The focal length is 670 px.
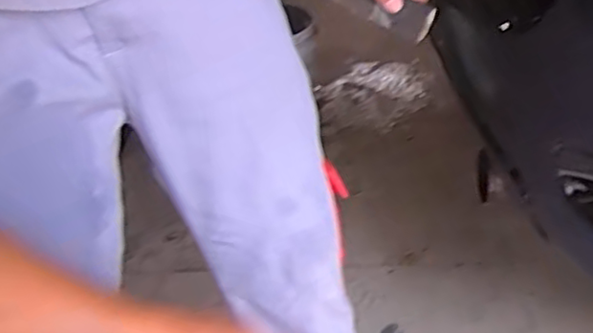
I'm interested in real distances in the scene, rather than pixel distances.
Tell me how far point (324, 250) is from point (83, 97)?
27.6cm

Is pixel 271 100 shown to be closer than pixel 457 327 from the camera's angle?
Yes

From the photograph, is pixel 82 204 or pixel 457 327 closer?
pixel 82 204

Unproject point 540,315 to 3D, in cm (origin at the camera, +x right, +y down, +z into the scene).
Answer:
(47.7, 29.0, 128.3)

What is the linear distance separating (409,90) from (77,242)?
1800 millimetres

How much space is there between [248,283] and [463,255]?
2.909 ft

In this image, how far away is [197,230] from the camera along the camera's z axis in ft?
2.185

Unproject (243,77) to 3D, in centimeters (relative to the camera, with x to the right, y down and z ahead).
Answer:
(-4.7, -7.8, 59.6)

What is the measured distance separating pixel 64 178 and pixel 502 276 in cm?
106.7

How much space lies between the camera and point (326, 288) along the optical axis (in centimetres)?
69.8

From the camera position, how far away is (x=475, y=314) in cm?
130.5

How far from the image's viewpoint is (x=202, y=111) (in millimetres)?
590

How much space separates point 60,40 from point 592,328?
111.0 centimetres

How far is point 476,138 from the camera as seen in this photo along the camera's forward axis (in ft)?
5.875

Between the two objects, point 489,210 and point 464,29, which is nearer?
point 464,29

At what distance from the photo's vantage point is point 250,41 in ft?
1.950

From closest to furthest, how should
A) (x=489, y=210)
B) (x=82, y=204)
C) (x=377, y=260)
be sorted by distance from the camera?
(x=82, y=204), (x=377, y=260), (x=489, y=210)

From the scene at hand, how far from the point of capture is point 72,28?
52.0 centimetres

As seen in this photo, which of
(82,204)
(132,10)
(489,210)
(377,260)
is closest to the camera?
(132,10)

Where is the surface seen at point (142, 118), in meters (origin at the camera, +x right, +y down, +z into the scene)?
(-0.133, -0.042, 0.590)

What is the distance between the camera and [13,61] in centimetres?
50.3

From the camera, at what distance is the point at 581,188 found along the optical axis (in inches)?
22.38

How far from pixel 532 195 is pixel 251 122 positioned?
290 millimetres
